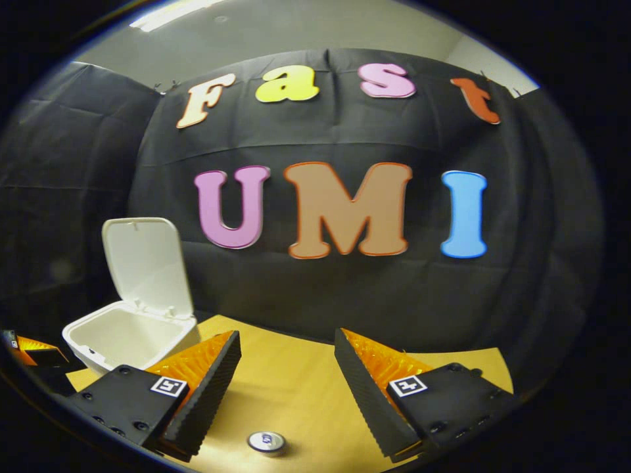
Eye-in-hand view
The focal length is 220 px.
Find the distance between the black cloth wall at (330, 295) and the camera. 60.0 centimeters
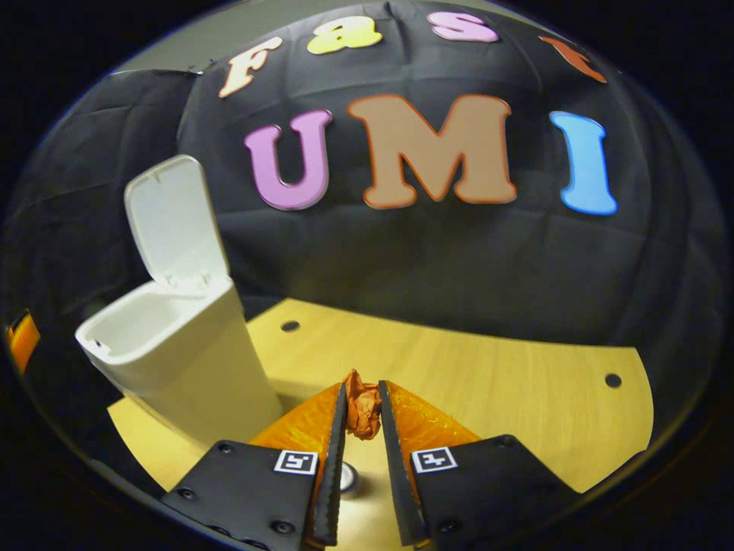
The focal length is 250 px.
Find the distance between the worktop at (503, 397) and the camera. 33.2 centimeters
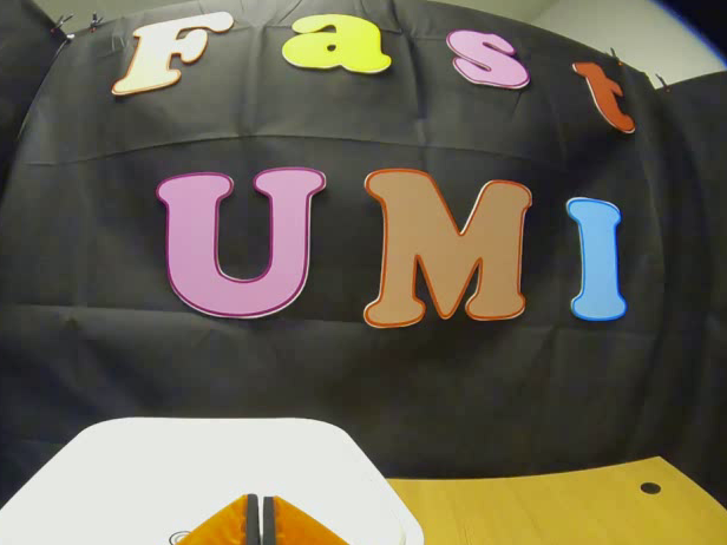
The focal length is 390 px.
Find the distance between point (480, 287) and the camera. 64.2 centimeters
